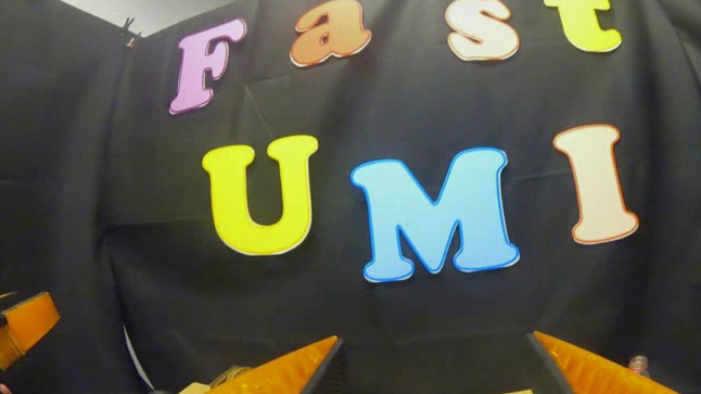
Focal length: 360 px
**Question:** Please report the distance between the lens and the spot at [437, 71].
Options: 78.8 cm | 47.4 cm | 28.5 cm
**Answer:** 78.8 cm

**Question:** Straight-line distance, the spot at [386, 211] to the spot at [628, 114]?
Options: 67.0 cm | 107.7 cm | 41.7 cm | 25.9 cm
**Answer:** 67.0 cm

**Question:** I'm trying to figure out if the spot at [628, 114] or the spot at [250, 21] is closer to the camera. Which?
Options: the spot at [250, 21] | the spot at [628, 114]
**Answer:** the spot at [628, 114]

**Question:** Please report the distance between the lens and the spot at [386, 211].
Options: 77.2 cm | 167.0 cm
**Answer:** 77.2 cm

